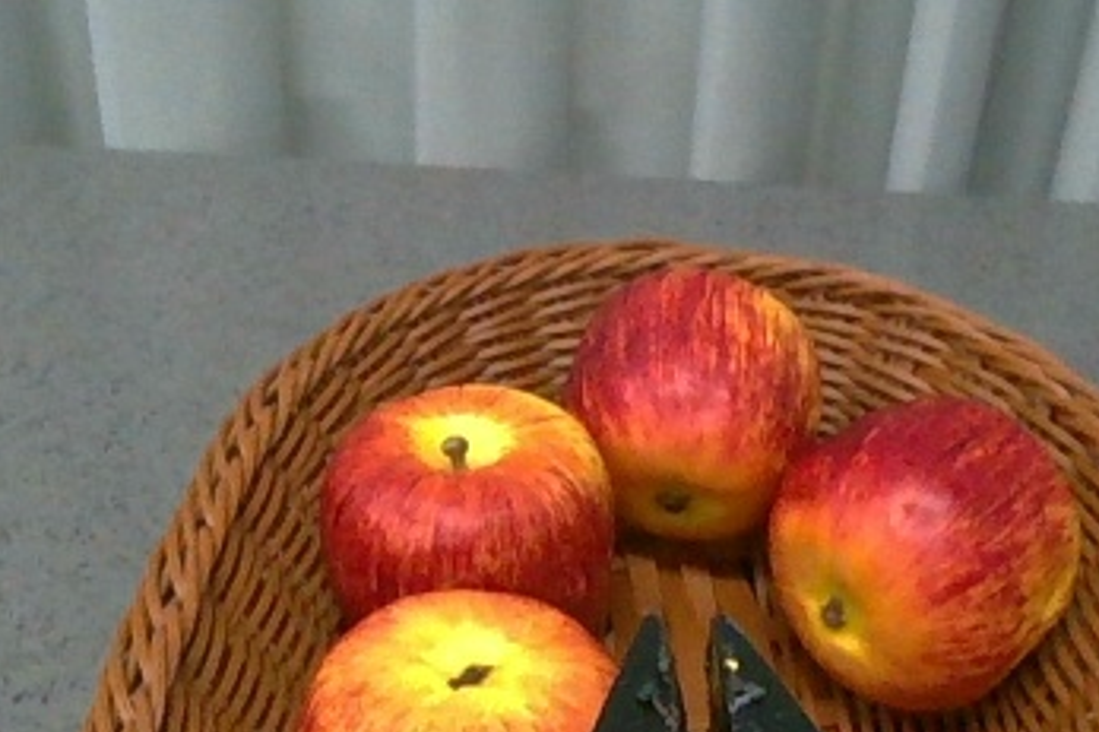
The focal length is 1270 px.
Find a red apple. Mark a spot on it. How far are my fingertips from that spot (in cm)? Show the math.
Where the fingertips would meet: pixel (658, 637), depth ≈ 10.2 cm
Red apple: pixel (467, 486), depth ≈ 28.7 cm
Ahead = object depth − fingertip depth = 28.7 − 10.2 = 18.5 cm
Right of the fingertips ≈ -2.7 cm
Down from the fingertips ≈ 0.5 cm
Distance = √(ahead² + right² + down²) = √(18.5² + (-2.7)² + 0.5²) = 18.7 cm
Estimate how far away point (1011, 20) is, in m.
0.616
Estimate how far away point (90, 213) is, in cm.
58.8
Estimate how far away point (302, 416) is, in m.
0.342
